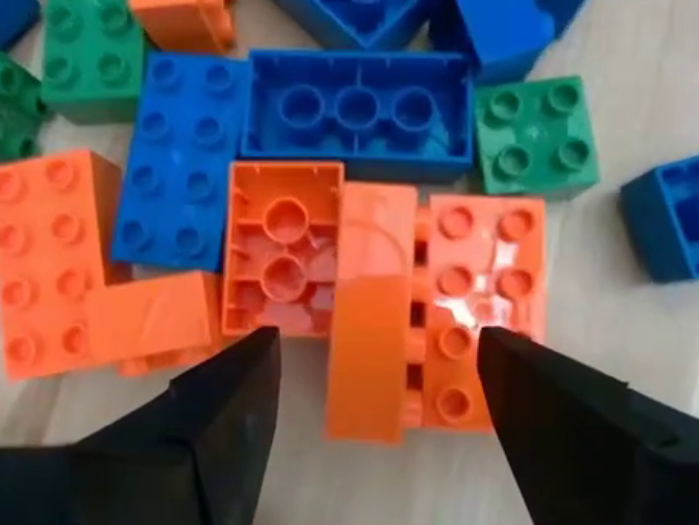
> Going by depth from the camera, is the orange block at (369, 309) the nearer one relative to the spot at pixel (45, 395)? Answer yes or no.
Yes
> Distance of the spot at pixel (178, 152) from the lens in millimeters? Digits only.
139
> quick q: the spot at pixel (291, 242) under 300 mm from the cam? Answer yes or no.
Yes
